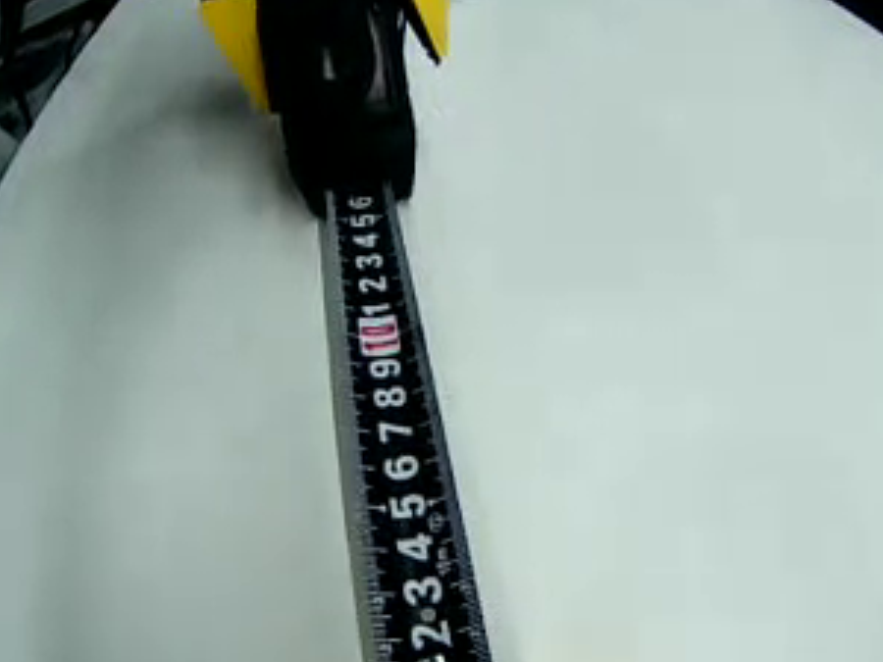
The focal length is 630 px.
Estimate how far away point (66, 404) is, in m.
0.18
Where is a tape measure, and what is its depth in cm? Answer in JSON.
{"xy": [419, 604], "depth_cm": 12.6}
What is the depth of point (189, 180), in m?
0.24
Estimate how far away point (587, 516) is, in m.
0.15
